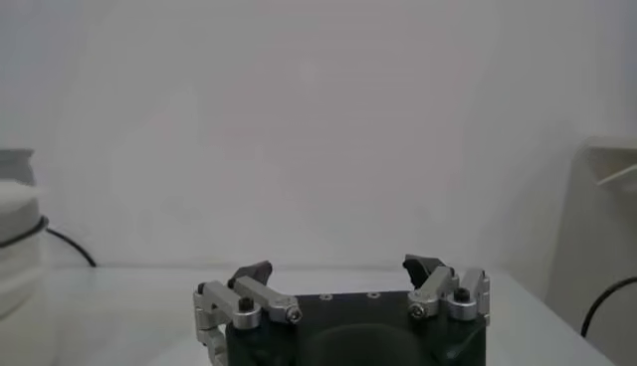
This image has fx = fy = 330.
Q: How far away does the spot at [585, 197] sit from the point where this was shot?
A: 49.8 centimetres.
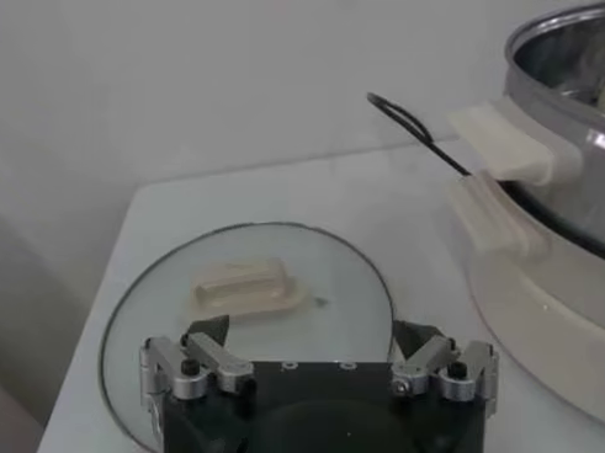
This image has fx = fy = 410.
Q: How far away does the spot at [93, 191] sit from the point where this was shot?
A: 59.6 centimetres.
